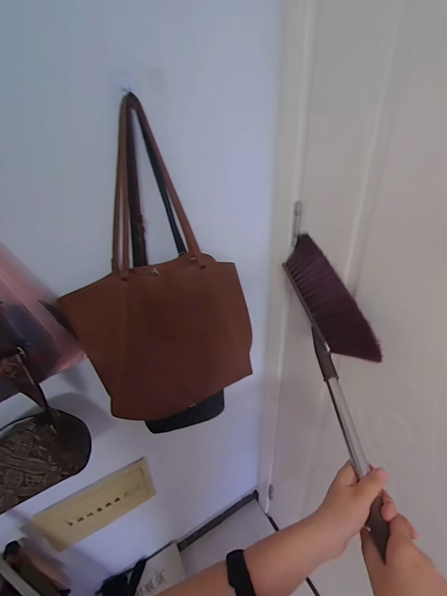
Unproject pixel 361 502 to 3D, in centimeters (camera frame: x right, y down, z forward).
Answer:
(17.6, 26.1, 34.1)

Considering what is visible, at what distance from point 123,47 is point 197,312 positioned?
0.466 m

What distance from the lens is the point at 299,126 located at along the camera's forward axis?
0.547m

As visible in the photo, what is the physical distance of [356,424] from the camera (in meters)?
0.617

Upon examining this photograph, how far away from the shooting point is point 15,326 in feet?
1.329

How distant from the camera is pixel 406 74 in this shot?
0.383m

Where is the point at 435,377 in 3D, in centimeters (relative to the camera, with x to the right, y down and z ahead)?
(36.1, 13.5, 45.4)

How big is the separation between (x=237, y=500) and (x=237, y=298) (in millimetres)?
1212

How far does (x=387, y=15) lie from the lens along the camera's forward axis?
38.8 cm

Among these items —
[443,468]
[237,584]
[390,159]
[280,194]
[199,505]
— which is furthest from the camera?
[199,505]

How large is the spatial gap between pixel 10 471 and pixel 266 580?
1.549 feet

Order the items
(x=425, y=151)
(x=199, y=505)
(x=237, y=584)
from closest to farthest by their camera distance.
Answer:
(x=237, y=584), (x=425, y=151), (x=199, y=505)

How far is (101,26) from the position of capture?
1.322 feet

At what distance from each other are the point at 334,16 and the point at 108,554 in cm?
169.8

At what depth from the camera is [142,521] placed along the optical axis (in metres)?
1.090

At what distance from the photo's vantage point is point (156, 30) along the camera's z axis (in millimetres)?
432

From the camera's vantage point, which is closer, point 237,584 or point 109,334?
point 237,584

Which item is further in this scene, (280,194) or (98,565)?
(98,565)

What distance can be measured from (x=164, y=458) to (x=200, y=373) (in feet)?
2.313

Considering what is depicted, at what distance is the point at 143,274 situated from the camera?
53.1 centimetres

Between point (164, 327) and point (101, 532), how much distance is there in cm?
101.1

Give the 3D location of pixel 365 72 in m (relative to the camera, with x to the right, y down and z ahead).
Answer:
(0.228, -0.362, 0.428)
